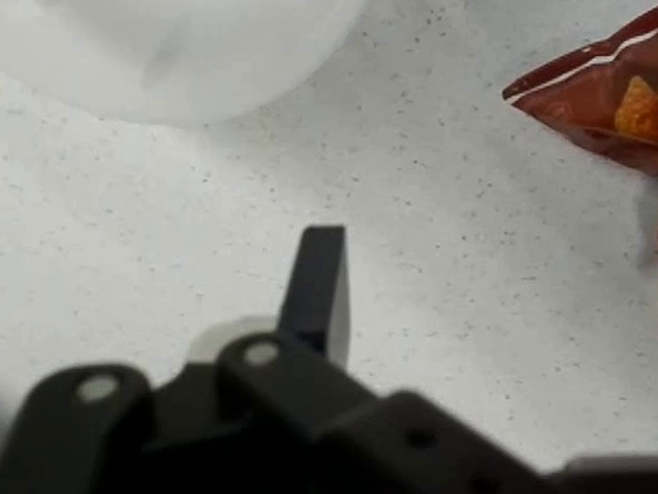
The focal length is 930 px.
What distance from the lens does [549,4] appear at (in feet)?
1.228

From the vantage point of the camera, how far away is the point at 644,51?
329mm

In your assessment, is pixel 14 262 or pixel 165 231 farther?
pixel 14 262

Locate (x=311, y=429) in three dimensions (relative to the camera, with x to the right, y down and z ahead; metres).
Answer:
(-0.002, 0.019, 0.101)

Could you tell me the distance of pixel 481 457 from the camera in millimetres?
91

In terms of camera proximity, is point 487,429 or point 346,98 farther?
point 487,429

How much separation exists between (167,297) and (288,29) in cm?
21.7

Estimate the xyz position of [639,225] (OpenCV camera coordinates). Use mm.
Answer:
(143, -10, 418)

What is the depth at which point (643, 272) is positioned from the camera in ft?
1.414

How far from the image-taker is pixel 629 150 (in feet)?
1.138

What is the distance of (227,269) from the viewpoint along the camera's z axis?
50.5 centimetres

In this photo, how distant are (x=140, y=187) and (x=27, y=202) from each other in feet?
0.232

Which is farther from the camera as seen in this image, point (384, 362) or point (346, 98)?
point (384, 362)

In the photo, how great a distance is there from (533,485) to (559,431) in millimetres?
433

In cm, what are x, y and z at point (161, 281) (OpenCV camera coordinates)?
(-9.0, 1.8, 52.3)

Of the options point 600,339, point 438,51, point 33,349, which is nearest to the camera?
point 438,51

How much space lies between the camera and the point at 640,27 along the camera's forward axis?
0.335m

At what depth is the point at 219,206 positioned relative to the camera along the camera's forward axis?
48.3 cm

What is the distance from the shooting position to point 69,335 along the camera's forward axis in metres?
0.567

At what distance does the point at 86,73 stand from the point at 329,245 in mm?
257

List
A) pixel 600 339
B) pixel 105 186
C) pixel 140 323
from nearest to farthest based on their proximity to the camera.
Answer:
pixel 600 339 < pixel 105 186 < pixel 140 323

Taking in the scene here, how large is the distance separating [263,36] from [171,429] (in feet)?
0.906
